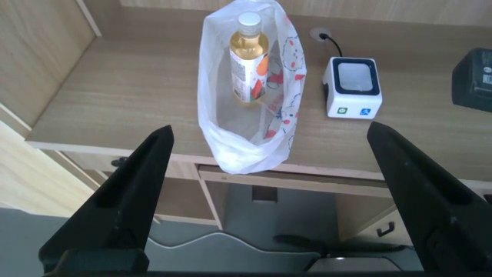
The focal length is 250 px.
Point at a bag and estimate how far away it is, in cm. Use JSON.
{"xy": [250, 146], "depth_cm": 36.6}
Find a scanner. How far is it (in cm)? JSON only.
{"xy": [352, 87], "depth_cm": 46.7}
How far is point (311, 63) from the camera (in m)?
0.585
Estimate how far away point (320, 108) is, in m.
0.513
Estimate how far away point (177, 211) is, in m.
0.973
